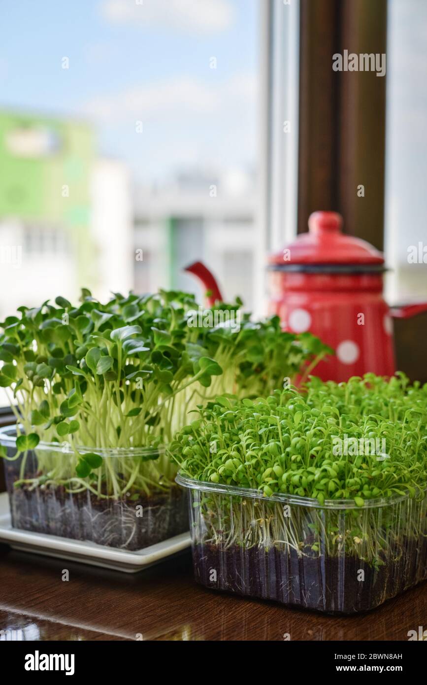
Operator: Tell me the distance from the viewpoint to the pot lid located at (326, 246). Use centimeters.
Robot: Somewhere near 102.2 cm.
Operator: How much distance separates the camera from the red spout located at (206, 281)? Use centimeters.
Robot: 99.5 cm.
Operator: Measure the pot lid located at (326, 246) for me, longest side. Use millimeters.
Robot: Around 100 mm, longest side.
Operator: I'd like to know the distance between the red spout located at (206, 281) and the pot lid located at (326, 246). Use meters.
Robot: Estimated: 0.123 m.
